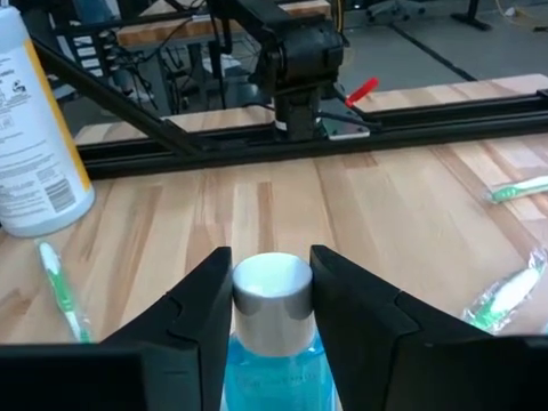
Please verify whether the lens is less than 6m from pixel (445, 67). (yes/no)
yes

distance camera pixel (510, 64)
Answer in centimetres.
about 282.3cm

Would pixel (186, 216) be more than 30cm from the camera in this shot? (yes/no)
yes

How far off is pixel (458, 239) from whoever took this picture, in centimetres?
about 33.8cm

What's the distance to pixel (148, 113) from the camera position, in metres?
about 0.429m

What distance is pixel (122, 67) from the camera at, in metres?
about 1.438m

